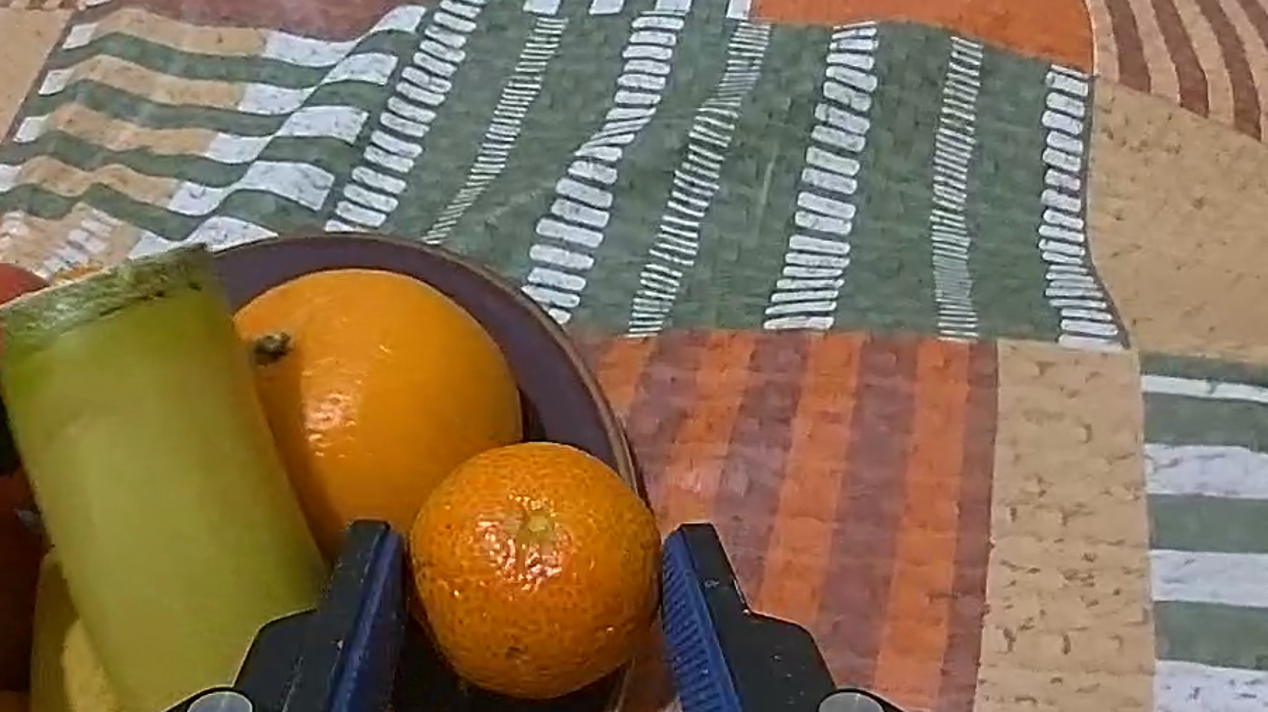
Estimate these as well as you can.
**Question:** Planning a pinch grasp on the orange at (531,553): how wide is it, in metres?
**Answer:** 0.033 m wide.

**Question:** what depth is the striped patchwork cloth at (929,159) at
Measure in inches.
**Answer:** The striped patchwork cloth at (929,159) sits about 8.9 in away.

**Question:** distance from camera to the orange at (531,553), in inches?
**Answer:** About 4.3 in from the camera.

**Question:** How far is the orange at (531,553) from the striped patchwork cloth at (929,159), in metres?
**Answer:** About 0.181 m.

